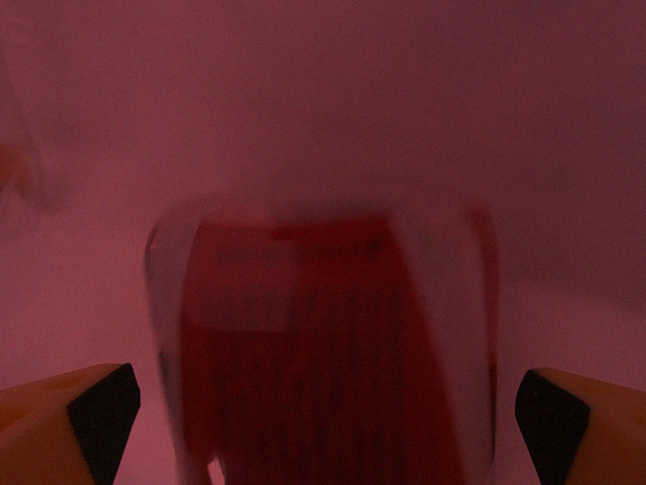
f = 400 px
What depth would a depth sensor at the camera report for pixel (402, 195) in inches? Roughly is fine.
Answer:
Approx. 5in.
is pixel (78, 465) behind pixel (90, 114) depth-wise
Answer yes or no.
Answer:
No.
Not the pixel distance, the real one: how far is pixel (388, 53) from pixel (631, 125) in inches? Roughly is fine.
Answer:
Approx. 3in.
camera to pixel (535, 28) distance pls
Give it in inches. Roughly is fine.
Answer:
Approx. 4in.
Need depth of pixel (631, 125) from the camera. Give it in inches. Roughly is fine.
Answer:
Approx. 4in.
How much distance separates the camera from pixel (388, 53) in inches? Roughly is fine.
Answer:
Approx. 5in.
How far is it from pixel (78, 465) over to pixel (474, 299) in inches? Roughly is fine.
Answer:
Approx. 4in.
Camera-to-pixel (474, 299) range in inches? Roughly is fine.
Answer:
Approx. 5in.
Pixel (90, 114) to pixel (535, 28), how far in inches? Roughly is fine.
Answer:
Approx. 6in.
